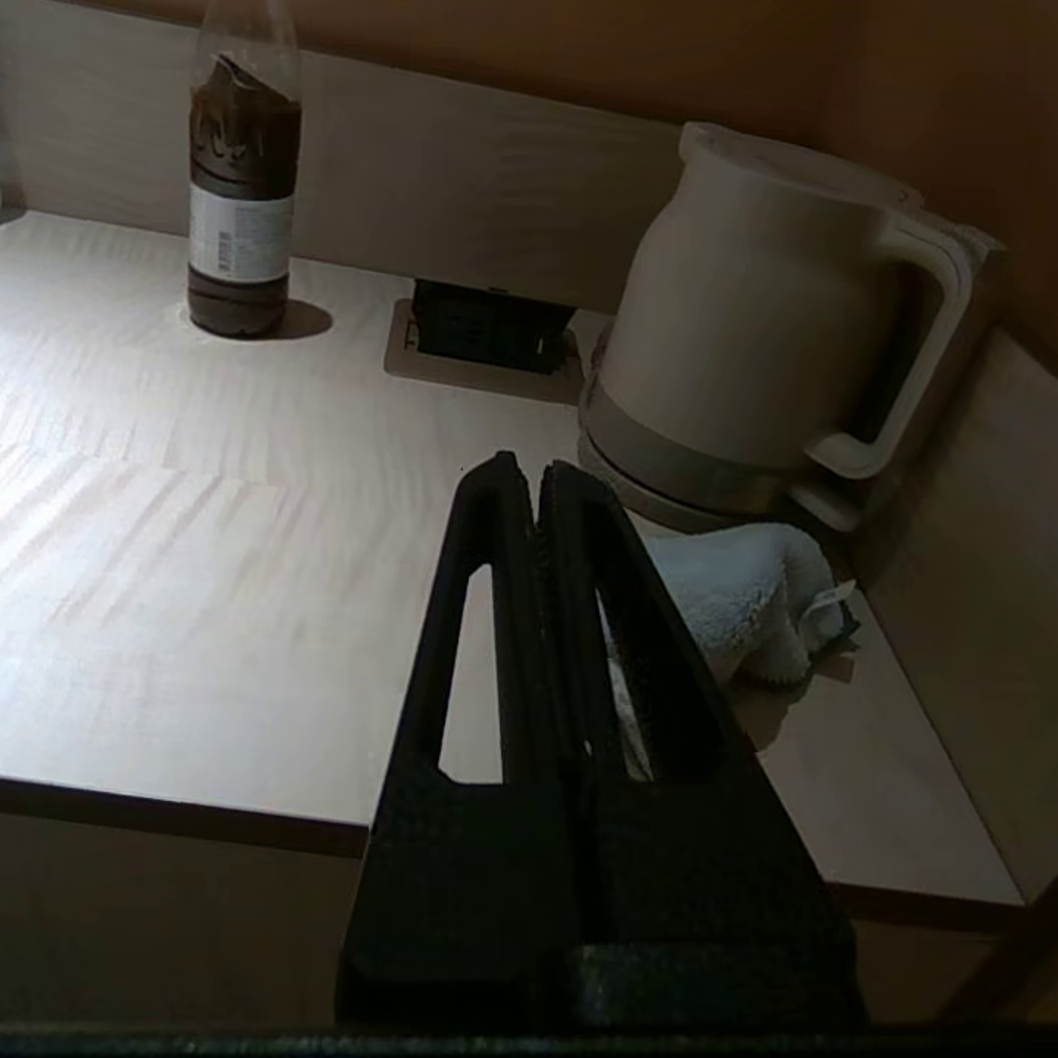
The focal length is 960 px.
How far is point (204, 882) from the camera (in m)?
0.338
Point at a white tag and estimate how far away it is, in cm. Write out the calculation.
Pixel: (237, 229)
Opposite edges: (190, 232), (288, 238)
Span in the image = sqrt((288 - 190)^2 + (238 - 232)^2) = 98 px
Real span: about 5.9 cm
Distance = focal length * real span / span in the image = 960 * 5.9 / 98 = 57.8 cm
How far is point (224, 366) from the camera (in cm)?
57.9
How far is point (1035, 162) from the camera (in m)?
0.438
